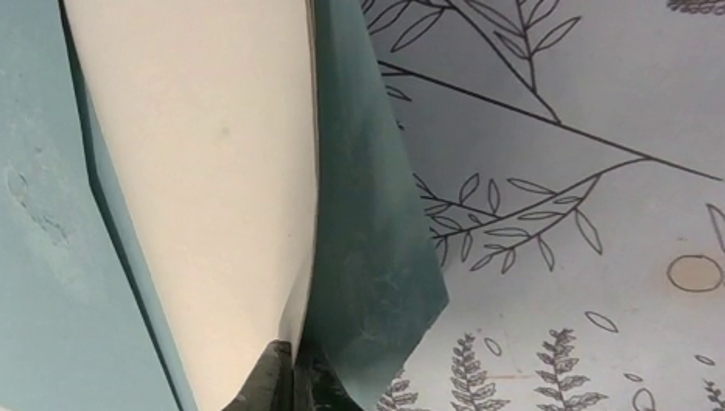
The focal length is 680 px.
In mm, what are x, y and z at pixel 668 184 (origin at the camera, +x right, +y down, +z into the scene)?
(49, -3, 115)

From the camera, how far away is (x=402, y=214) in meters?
0.13

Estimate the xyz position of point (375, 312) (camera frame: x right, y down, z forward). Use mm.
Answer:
(2, 22, 136)

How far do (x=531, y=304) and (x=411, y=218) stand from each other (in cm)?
3.1

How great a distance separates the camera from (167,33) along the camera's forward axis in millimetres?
125

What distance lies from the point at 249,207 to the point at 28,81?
2.25 inches

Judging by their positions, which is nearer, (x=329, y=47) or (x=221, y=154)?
(x=329, y=47)

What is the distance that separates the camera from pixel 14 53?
0.462ft

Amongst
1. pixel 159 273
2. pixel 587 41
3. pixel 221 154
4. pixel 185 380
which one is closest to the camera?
pixel 587 41

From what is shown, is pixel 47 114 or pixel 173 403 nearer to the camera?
pixel 47 114

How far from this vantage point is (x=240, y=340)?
0.16 meters

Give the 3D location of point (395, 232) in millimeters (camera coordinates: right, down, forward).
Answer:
(6, 5, 129)

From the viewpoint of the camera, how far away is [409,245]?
13.1 centimetres

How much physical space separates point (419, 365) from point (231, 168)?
0.06 meters

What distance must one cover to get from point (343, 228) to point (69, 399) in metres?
0.14

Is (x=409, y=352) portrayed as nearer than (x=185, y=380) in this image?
Yes

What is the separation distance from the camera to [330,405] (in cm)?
9.9

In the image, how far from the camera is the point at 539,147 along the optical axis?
0.12 metres

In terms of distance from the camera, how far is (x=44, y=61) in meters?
0.14

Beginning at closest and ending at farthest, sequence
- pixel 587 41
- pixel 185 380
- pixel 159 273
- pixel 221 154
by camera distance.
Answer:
1. pixel 587 41
2. pixel 221 154
3. pixel 159 273
4. pixel 185 380

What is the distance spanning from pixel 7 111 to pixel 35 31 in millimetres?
25

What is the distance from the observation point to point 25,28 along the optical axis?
0.448 feet

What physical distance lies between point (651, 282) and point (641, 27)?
0.05 m
